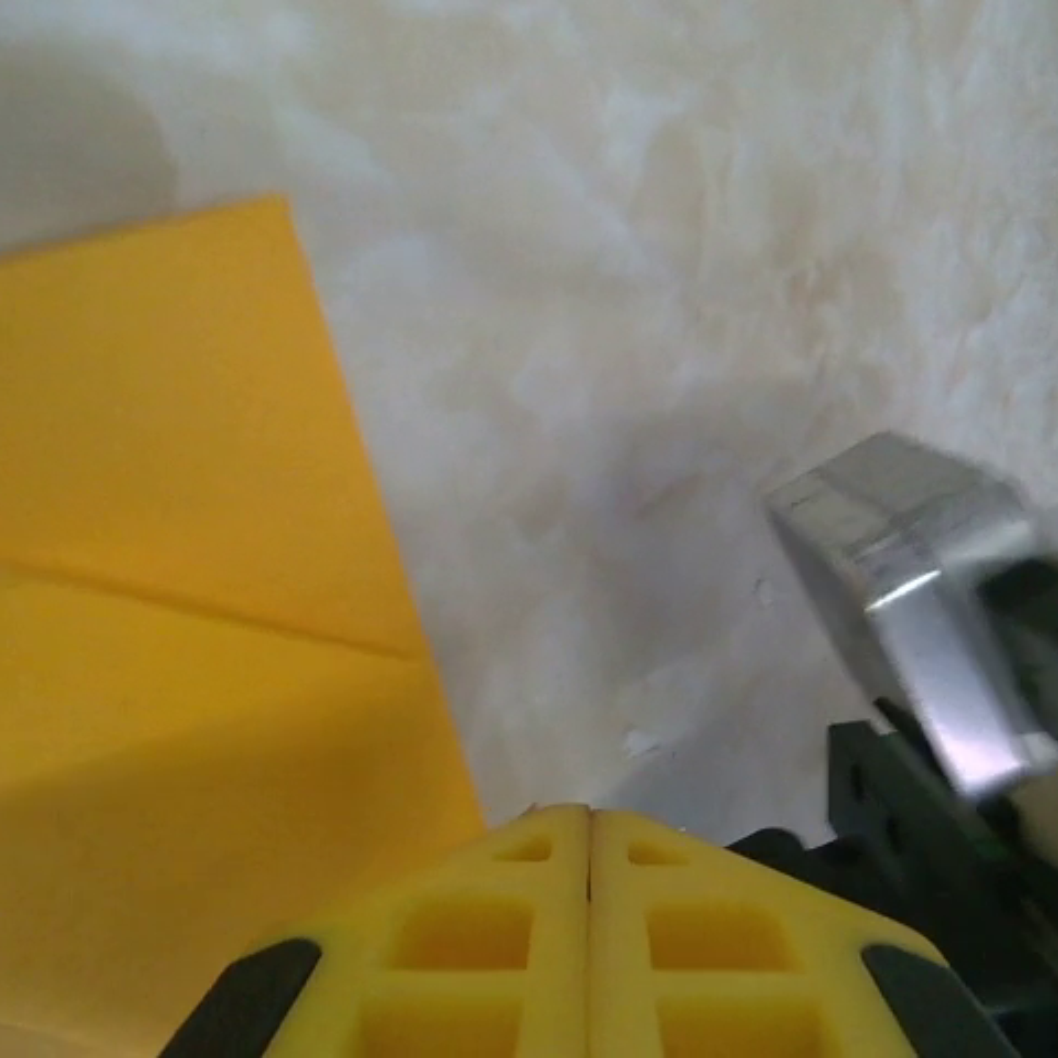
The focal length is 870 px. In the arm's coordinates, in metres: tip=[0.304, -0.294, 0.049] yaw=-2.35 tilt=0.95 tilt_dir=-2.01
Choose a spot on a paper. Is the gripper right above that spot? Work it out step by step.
Paper: at (115, 642)
Spot straight below the gripper: (395, 773)
Offset right in the picture ≈ -0.033 m
Offset up in the picture ≈ 0.025 m
Picture right, in the arm's axes = (cos(yaw), sin(yaw)) = (cos(-2.35), sin(-2.35)) = (-0.703, -0.711)
Picture up, in the arm's axes = (-sin(yaw), cos(yaw)) = (0.711, -0.703)
Move = offset right × picture right + offset up × picture up = -0.033 × (-0.703, -0.711) + 0.025 × (0.711, -0.703) = (0.041, 0.006) m
Goal = tip + move = (0.304, -0.294) + (0.041, 0.006) = (0.345, -0.288) m
Length of the move = √(0.041² + 0.006²) = 0.041 m
Lined up (within 0.02 m)? 0.041 ≥ 0.02, so no
